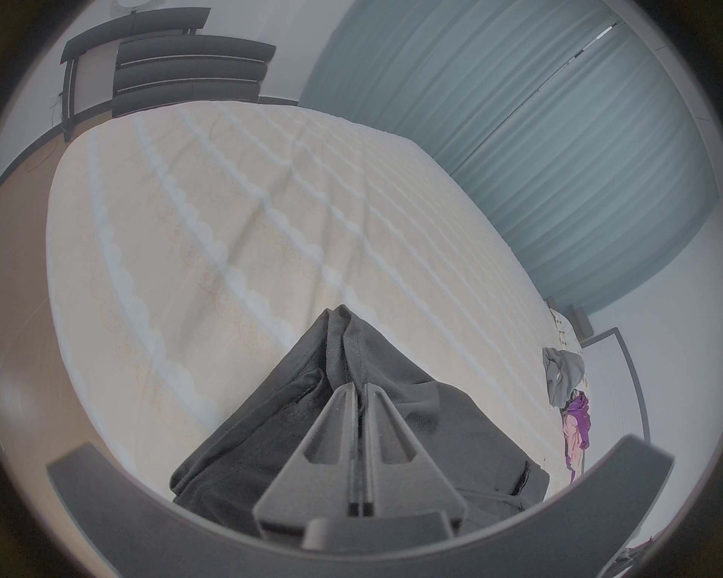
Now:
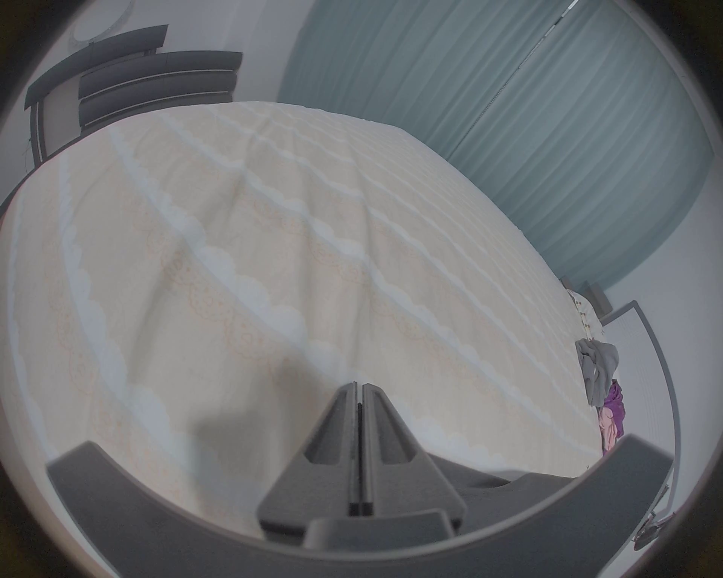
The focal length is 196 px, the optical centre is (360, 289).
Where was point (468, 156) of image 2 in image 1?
[471, 173]
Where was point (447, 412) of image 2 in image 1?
[399, 330]
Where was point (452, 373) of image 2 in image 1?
[407, 311]
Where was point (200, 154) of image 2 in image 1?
[259, 150]
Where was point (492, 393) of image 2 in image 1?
[437, 336]
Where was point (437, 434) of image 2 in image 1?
[391, 338]
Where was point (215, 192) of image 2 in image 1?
[274, 180]
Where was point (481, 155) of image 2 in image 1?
[484, 174]
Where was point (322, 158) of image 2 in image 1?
[341, 166]
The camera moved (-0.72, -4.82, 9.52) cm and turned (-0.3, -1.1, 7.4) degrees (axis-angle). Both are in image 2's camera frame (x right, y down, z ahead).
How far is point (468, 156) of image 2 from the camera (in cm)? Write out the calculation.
In image 1: (471, 173)
Lens distortion: too large to triangulate
Depth by eye: about 104.2 cm
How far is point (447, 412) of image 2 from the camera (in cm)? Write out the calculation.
In image 1: (399, 330)
Lens distortion: too large to triangulate
Depth by eye: about 11.6 cm
